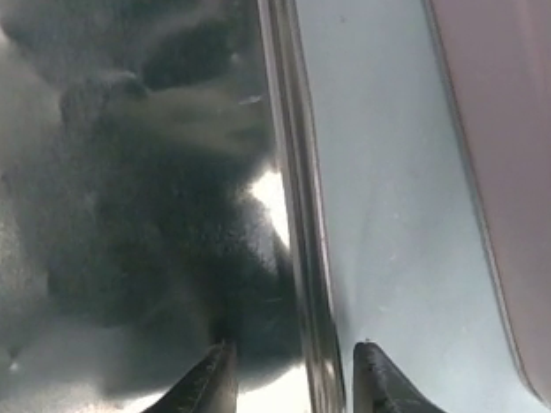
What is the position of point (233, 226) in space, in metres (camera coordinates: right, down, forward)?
(-0.008, 0.004, 0.142)

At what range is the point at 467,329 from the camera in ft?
0.507

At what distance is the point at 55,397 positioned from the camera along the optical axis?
5.78 inches

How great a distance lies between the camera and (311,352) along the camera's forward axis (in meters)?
0.150

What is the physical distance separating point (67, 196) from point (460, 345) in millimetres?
91

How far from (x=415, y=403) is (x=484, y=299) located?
58 millimetres

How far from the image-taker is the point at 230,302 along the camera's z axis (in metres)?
0.146

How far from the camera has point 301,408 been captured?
153 mm

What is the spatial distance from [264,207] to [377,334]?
3.9 cm

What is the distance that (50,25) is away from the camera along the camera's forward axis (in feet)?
0.428

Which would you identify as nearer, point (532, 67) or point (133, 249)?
point (532, 67)

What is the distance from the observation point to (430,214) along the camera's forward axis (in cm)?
14.8

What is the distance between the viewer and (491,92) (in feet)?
0.390

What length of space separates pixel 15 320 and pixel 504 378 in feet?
0.363

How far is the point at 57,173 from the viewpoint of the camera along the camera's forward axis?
0.136 metres

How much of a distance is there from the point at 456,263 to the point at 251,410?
5.6cm

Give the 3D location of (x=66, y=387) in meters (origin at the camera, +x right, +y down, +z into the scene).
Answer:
(-0.045, 0.039, 0.146)

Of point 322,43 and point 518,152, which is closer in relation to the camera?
point 518,152

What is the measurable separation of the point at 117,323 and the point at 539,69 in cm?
9.5

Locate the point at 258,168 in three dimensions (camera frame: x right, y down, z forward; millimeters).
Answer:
(-3, -7, 140)
